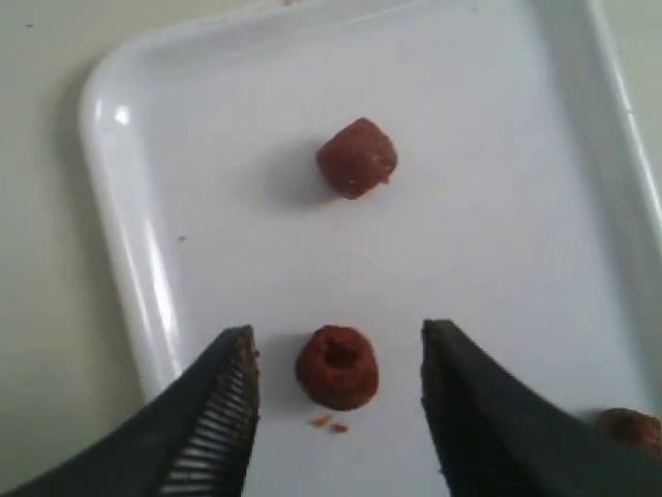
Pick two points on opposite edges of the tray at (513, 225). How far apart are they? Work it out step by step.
Actual size: about 20.1 cm
Edge pixels: (123, 303), (652, 176)
Size in pixels = sqrt((652 - 123)^2 + (303 - 176)^2) = 544 px
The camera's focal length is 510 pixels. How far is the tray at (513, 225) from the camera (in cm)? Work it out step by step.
Depth = focal length * actual size / size in pixels = 510 * 20.1 / 544 = 18.8 cm
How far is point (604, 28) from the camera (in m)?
0.194
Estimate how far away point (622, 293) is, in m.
0.194
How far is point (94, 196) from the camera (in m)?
0.192
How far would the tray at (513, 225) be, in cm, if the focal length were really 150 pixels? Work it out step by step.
Depth = focal length * actual size / size in pixels = 150 * 20.1 / 544 = 5.5 cm
